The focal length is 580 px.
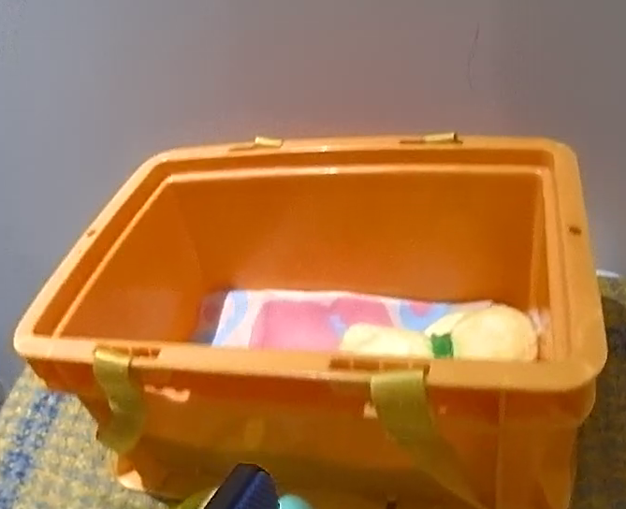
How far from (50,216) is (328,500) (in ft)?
1.38

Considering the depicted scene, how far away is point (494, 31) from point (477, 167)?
0.356ft

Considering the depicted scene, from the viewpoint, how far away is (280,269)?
0.43m

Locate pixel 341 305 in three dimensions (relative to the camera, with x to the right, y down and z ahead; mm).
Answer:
(20, 37, 422)

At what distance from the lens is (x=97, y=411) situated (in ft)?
0.95

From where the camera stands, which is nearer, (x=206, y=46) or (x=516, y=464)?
(x=516, y=464)

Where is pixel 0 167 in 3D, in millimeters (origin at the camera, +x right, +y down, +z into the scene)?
(-334, -95, 539)

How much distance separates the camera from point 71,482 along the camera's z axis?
36.5 cm

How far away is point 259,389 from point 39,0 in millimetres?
392

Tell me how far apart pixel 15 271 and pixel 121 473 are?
1.245ft

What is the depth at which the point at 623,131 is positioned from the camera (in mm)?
378

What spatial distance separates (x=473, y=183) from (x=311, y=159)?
104 millimetres

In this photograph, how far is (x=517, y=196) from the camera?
0.34 metres

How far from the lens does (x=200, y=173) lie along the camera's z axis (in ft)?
1.30

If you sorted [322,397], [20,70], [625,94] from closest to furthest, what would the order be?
1. [322,397]
2. [625,94]
3. [20,70]

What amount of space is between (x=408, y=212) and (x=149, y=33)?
0.826 feet

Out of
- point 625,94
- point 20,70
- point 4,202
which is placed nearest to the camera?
point 625,94

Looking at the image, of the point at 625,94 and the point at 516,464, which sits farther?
the point at 625,94

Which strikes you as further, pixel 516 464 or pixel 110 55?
pixel 110 55

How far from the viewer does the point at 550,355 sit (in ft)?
0.75

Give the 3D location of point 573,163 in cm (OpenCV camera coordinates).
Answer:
(14.5, -5.5, 30.1)

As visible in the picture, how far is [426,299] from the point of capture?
16.09 inches

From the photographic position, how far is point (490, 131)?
40.8 centimetres
